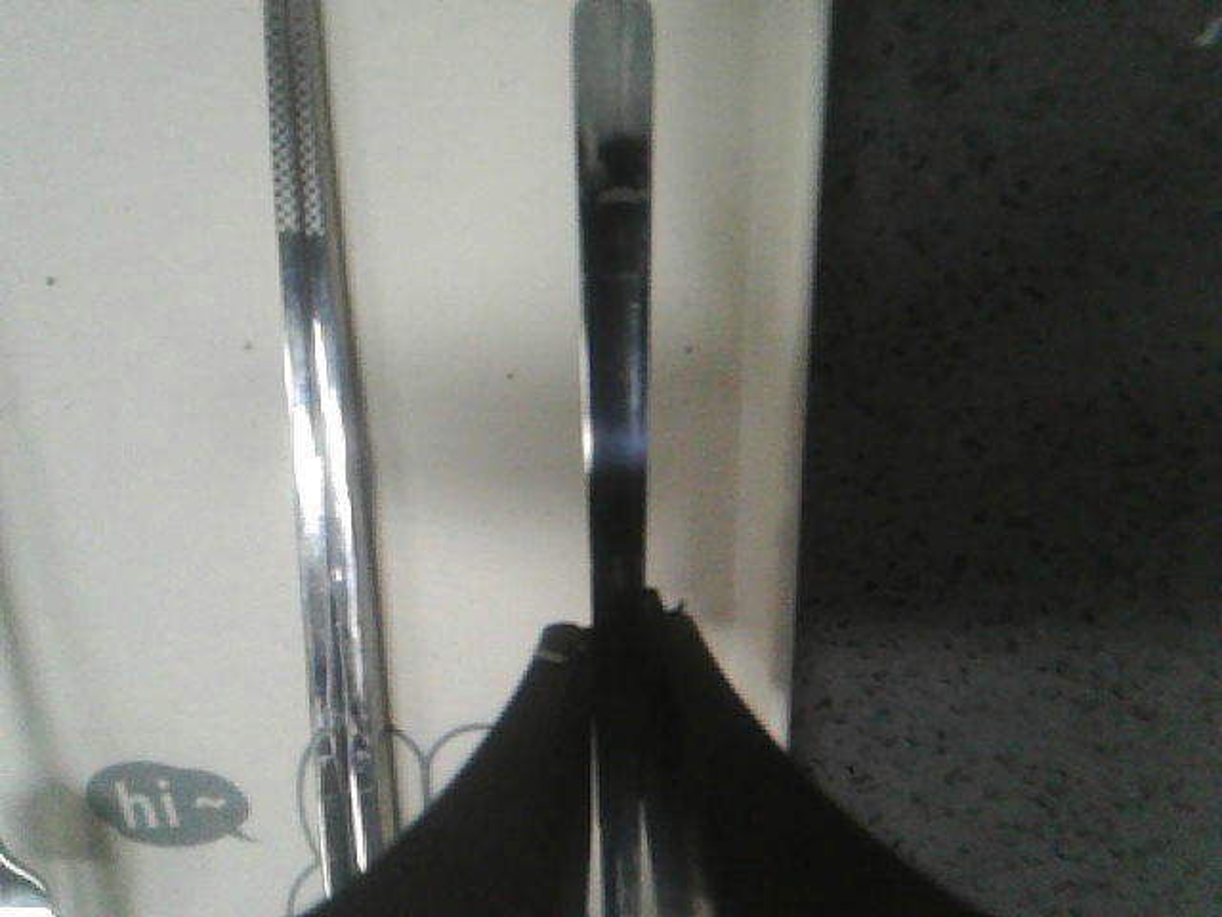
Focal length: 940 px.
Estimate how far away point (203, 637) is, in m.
0.169
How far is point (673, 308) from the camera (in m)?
0.145
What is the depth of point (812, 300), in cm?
14.4
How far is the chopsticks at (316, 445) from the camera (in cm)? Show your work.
Physical span ≈ 1.3 cm
Opposite edges: (290, 448), (364, 442)
Apparent span = √((364 − 290)² + (448 − 442)²) = 74 px
Depth = focal length × physical span / apparent span = 940 × 1.3 / 74 = 16.5 cm
